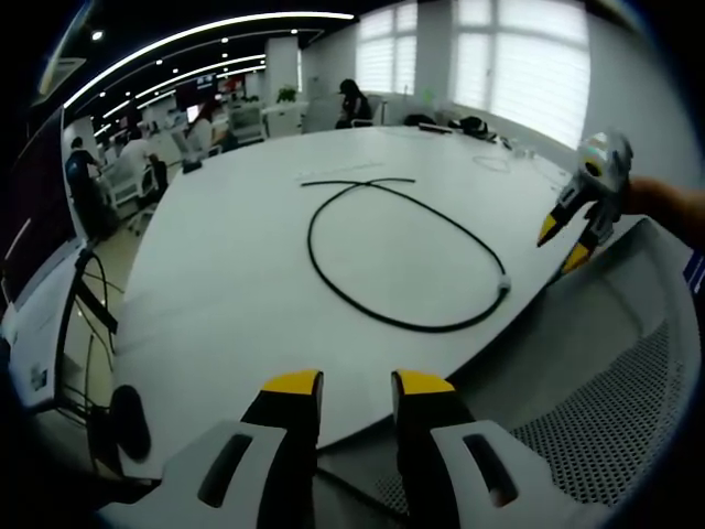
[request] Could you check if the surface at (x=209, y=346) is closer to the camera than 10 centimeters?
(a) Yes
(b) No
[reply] b
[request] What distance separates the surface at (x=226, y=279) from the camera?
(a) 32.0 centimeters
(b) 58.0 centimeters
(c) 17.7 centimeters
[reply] a
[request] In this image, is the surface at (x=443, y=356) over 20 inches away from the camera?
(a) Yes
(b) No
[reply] b
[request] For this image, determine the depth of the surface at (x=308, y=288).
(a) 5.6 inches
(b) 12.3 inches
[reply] b
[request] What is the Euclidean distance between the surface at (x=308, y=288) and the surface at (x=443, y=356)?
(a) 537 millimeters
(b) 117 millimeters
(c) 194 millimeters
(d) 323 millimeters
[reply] c
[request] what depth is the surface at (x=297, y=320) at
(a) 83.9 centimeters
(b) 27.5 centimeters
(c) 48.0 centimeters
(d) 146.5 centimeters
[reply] b
